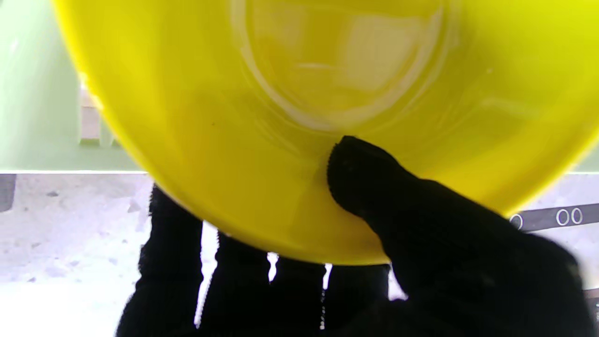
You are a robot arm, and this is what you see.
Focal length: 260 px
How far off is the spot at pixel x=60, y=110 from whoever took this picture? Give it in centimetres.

17.6 cm

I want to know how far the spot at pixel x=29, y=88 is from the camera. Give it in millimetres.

170 mm

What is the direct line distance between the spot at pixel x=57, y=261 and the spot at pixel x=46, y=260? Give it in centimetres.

1.0 cm

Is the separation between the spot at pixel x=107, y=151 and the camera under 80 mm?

no

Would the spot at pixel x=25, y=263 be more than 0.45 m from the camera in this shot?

no

